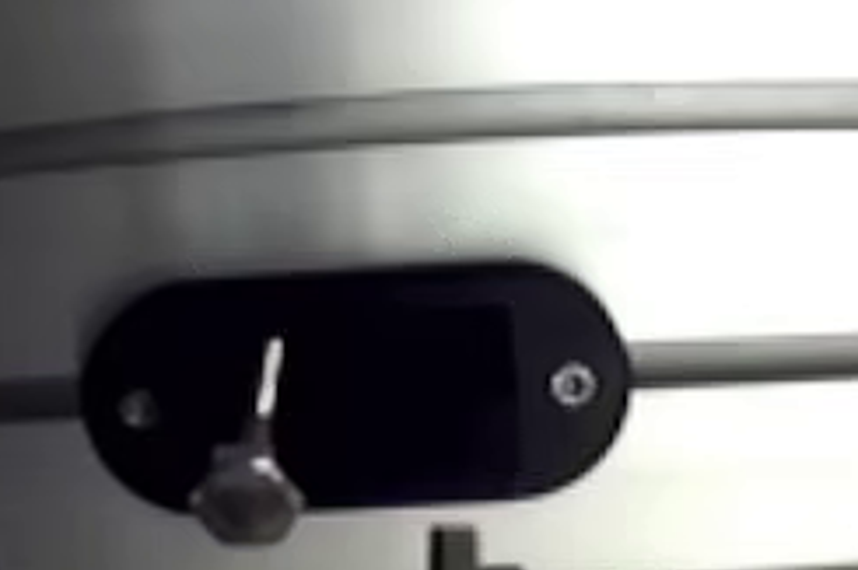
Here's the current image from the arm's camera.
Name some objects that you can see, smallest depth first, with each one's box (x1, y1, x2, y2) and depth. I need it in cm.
1. silver metal key: [189, 336, 305, 546]; 21.0 cm
2. black oval plate: [81, 262, 630, 511]; 24.2 cm

